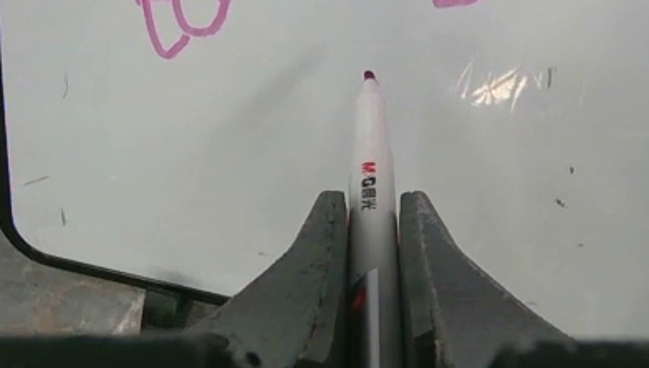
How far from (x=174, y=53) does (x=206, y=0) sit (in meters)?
0.02

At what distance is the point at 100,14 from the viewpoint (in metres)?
0.24

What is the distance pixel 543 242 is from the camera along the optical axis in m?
0.26

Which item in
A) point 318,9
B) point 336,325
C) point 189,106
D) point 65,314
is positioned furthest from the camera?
point 65,314

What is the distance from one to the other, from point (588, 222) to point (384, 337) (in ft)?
0.55

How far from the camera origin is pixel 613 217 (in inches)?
9.64

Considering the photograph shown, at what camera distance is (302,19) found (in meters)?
0.23

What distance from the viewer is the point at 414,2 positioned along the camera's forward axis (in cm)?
21.9

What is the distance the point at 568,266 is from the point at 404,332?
171mm

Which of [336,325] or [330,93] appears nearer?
[336,325]

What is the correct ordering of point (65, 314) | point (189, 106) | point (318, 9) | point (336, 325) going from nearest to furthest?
point (336, 325)
point (318, 9)
point (189, 106)
point (65, 314)

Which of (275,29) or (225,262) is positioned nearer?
(275,29)

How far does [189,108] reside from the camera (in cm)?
25.4

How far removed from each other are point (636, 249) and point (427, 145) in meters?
0.09

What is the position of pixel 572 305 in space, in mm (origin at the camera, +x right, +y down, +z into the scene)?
(93, 46, 266)

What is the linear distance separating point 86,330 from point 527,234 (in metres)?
0.19

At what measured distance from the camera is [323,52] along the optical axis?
9.19 inches

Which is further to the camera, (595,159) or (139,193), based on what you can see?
(139,193)

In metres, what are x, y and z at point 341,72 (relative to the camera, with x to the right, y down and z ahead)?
(0.006, -0.037, 0.235)

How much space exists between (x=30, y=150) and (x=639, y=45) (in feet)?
0.72

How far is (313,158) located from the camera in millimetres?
255

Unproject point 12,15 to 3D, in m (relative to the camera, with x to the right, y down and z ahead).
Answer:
(-0.106, -0.058, 0.249)

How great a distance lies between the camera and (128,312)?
317mm
